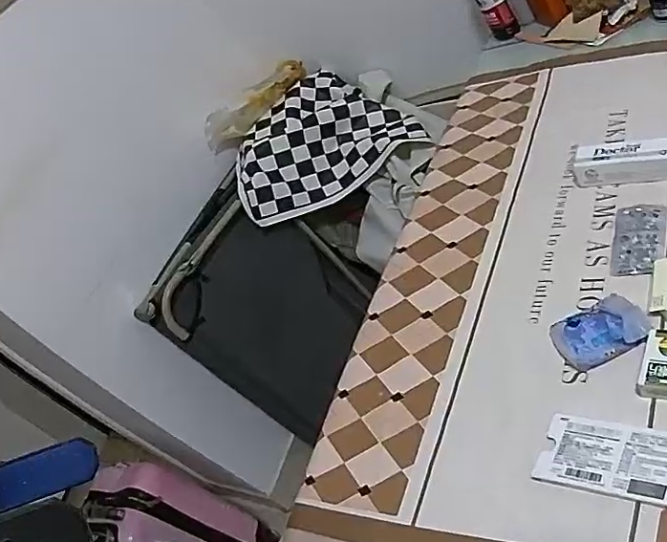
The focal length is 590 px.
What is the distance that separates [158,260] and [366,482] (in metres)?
0.929

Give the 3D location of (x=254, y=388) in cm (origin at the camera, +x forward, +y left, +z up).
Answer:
(149.4, 20.7, -29.7)

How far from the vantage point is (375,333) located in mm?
786

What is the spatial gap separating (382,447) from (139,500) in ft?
2.850

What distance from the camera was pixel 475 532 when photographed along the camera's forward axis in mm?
515

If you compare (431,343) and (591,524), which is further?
(431,343)

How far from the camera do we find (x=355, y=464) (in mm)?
662

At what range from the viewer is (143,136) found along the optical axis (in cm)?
137.3

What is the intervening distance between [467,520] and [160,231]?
108.9 cm

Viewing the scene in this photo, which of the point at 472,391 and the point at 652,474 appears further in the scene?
the point at 472,391

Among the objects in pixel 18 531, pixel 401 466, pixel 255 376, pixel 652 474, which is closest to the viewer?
pixel 18 531

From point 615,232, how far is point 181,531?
117.6cm

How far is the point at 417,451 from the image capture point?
2.040 ft

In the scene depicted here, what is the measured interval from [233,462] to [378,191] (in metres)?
0.802

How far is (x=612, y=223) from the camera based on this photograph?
2.217 ft

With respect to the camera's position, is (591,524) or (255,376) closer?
(591,524)

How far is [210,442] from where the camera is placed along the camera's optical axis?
4.821 ft

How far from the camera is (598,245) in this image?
2.179ft

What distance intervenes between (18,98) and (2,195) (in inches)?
8.51

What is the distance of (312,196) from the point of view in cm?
144.3

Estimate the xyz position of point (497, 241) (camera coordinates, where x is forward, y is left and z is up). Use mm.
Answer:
(770, -218, 43)

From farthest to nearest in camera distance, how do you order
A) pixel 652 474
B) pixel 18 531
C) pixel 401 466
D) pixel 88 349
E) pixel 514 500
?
pixel 88 349, pixel 401 466, pixel 514 500, pixel 652 474, pixel 18 531

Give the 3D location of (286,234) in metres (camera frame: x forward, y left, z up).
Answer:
(1.452, 0.117, 0.091)
